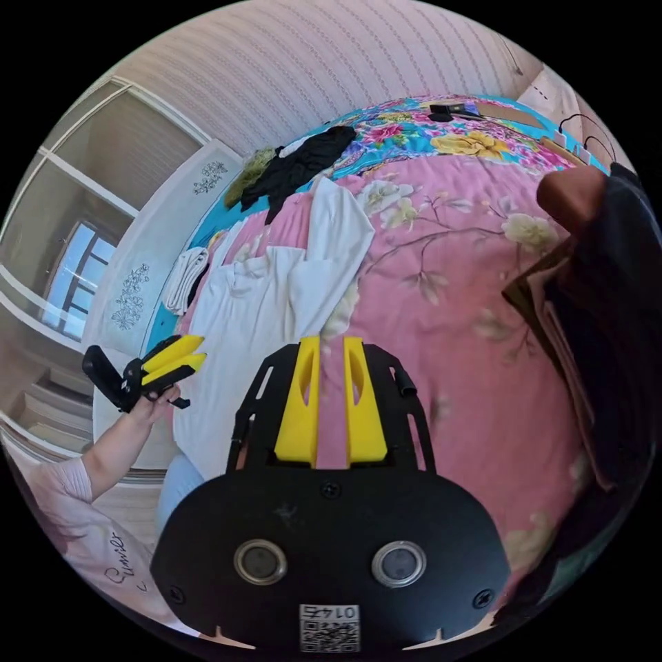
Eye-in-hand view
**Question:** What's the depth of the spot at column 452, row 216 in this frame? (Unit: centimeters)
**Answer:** 25.2 cm.

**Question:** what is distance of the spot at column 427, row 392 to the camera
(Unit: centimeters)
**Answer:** 21.2 cm.

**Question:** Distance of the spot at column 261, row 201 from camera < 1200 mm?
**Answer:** Yes.

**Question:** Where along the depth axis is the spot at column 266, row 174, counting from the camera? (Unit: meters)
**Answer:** 0.712 m.

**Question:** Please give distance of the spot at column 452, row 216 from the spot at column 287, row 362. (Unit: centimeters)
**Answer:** 35.0 cm.

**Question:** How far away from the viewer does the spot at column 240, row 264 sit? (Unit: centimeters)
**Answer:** 50.3 cm.

